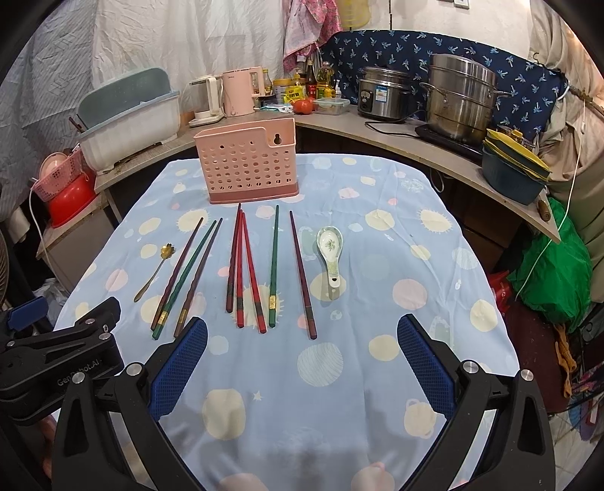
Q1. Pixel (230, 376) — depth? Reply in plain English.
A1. Pixel (230, 376) sits 8.2 in from the camera.

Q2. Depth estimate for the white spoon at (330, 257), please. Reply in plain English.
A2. Looking through the camera, the white spoon at (330, 257) is about 12.8 in away.

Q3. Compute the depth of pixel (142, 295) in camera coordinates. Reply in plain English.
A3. Pixel (142, 295) appears at a camera distance of 11.1 in.

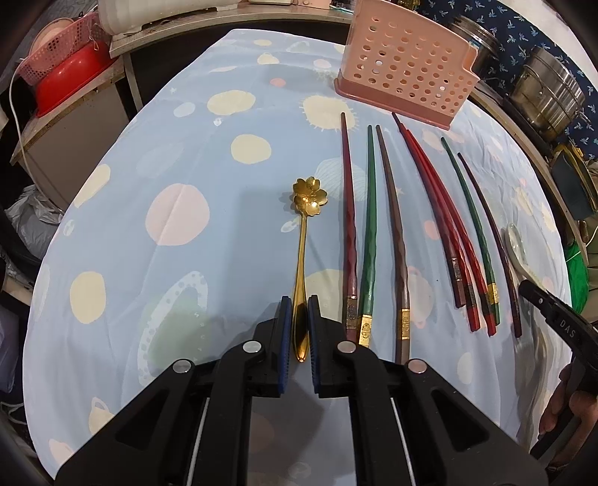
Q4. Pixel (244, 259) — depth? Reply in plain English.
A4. Pixel (244, 259) sits 5.4 in from the camera.

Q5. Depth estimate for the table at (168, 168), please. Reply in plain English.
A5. Looking through the camera, the table at (168, 168) is about 6.1 in away.

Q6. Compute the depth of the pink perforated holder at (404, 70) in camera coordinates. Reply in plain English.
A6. The pink perforated holder at (404, 70) appears at a camera distance of 7.9 in.

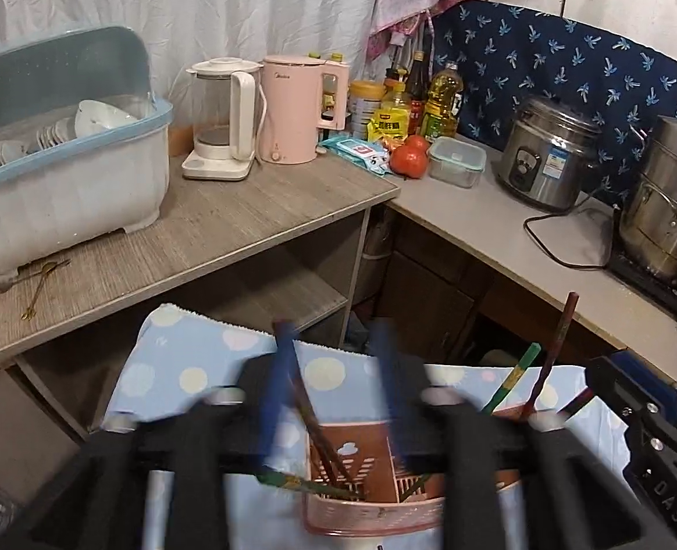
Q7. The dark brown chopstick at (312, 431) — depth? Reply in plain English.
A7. The dark brown chopstick at (312, 431) sits 9.2 in from the camera.

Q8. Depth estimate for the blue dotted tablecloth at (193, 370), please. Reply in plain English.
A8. Looking through the camera, the blue dotted tablecloth at (193, 370) is about 15.7 in away.

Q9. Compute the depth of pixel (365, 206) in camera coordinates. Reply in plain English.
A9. Pixel (365, 206) appears at a camera distance of 26.8 in.

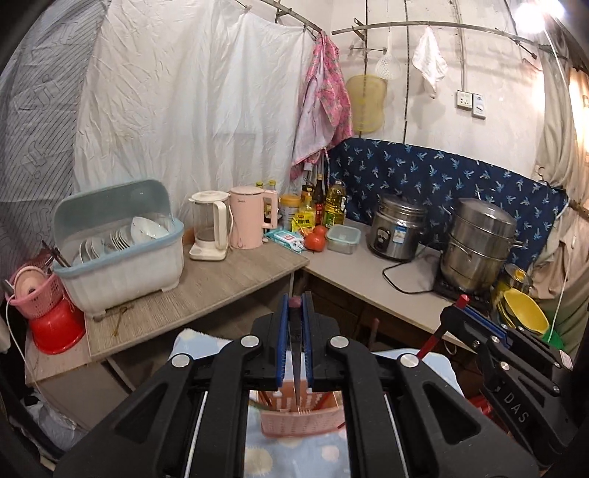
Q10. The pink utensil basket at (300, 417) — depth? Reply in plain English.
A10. The pink utensil basket at (300, 417) sits 10.5 in from the camera.

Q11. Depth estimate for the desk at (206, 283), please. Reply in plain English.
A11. Looking through the camera, the desk at (206, 283) is about 26.3 in away.

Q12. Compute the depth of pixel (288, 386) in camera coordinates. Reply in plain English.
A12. Pixel (288, 386) appears at a camera distance of 12.6 in.

